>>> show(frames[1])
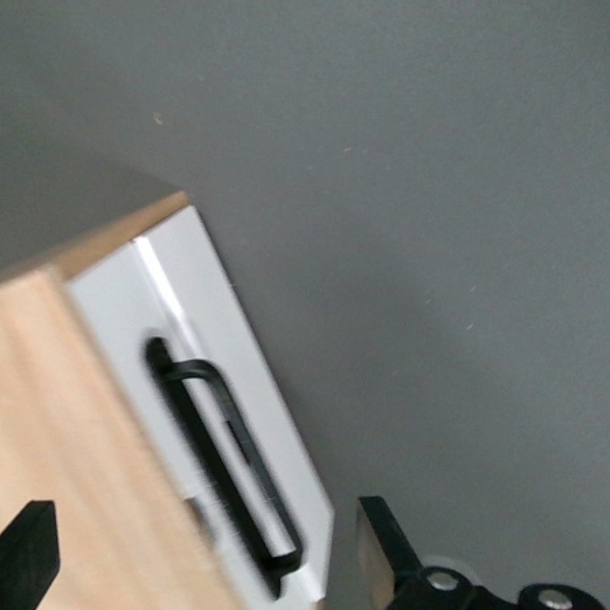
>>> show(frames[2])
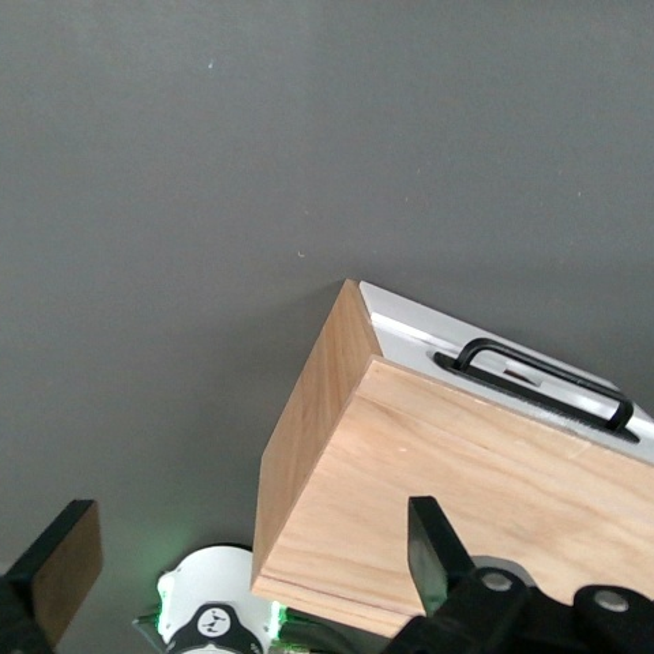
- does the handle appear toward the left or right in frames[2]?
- right
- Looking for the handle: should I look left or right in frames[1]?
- left
